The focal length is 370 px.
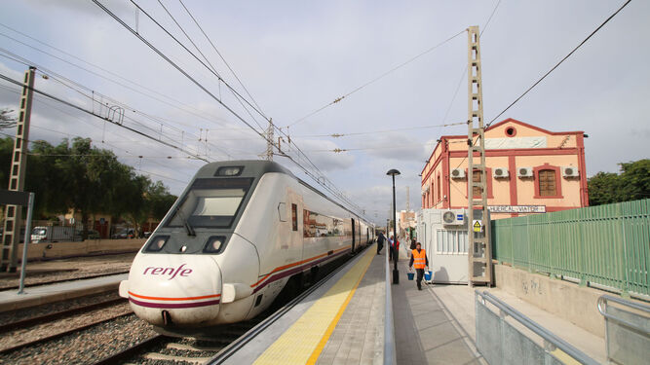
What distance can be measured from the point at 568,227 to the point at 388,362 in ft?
24.9

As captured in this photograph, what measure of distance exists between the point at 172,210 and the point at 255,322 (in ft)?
10.2

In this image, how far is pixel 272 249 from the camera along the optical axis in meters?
7.28

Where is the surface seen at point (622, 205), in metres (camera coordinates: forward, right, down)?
(6.87, 5.56, 0.44)

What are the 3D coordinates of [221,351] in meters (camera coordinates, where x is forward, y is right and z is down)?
(4.97, -1.40, 2.30)

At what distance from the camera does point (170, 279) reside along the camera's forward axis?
5.67 metres

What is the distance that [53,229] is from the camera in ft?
98.7

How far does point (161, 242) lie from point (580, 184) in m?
30.5

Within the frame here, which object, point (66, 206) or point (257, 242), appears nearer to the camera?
point (257, 242)

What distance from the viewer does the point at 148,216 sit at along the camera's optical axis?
48.3 m

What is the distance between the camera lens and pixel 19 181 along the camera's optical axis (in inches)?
645

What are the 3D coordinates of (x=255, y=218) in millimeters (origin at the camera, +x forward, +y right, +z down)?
(7051, -1329, 693)

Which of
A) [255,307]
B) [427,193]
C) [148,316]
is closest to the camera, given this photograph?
[148,316]

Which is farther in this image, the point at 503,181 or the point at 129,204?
the point at 129,204

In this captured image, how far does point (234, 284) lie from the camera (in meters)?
5.91

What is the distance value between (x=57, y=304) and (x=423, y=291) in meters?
11.1

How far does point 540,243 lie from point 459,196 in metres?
19.3

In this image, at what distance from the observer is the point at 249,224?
22.5 ft

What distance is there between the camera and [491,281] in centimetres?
1316

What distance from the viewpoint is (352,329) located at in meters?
6.33

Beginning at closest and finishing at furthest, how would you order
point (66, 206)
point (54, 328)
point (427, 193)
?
point (54, 328) → point (66, 206) → point (427, 193)

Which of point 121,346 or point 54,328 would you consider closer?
point 121,346

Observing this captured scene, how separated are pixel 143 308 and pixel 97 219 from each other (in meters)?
54.0
